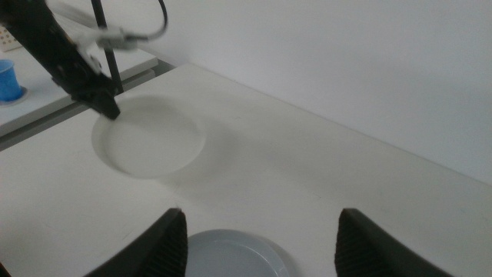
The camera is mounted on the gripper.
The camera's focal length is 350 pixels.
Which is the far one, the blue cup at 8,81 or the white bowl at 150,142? blue cup
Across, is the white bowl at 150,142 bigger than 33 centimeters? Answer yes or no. No
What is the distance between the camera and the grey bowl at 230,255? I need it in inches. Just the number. 19.5
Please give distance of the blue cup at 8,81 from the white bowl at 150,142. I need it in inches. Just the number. 16.5
